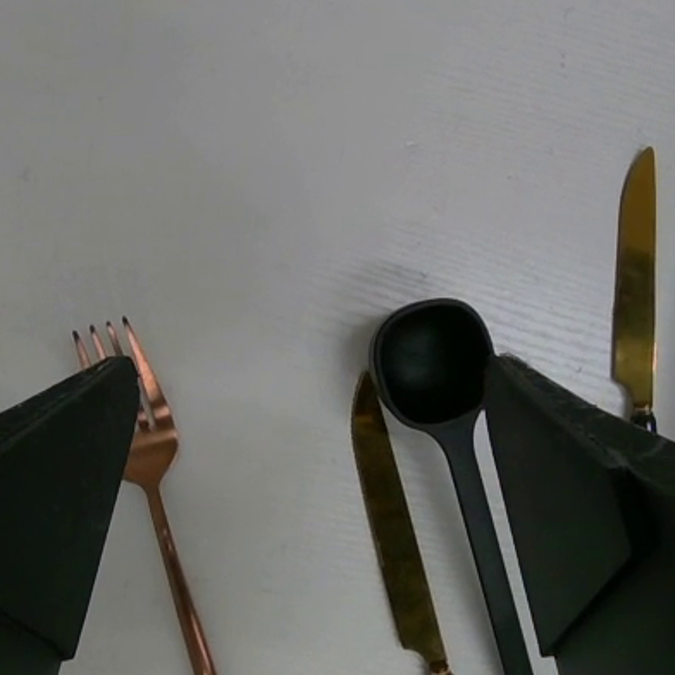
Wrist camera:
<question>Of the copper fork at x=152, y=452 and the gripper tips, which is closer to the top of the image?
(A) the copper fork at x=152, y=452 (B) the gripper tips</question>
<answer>(B) the gripper tips</answer>
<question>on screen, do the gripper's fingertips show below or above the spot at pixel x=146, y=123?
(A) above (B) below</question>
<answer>(B) below</answer>
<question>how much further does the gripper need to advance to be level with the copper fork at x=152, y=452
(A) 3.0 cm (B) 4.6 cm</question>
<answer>(A) 3.0 cm</answer>
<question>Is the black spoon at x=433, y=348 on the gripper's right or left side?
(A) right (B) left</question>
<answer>(A) right</answer>
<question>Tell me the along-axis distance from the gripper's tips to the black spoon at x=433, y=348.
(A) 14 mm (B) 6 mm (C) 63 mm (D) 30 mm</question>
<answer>(C) 63 mm</answer>
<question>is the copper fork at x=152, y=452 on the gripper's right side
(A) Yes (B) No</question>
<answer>(B) No</answer>
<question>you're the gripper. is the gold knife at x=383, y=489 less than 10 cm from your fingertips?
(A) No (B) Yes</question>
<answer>(A) No</answer>
